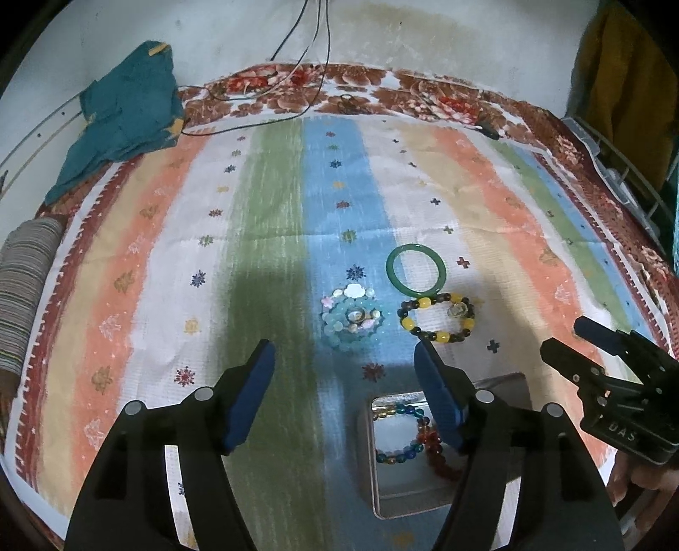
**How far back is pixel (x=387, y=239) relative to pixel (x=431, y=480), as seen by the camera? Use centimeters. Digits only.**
15.7

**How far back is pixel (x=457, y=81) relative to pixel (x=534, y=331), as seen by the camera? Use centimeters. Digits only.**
44.1

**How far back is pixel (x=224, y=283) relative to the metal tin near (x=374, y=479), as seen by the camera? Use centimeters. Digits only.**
14.7

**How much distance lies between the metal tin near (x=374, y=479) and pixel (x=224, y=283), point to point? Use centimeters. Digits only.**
24.6

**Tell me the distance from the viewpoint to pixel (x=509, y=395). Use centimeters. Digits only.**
18.2

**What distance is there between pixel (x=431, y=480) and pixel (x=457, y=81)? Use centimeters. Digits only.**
113.5

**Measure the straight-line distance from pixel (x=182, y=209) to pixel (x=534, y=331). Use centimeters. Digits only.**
53.2

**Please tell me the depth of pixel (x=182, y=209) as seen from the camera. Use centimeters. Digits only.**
33.8

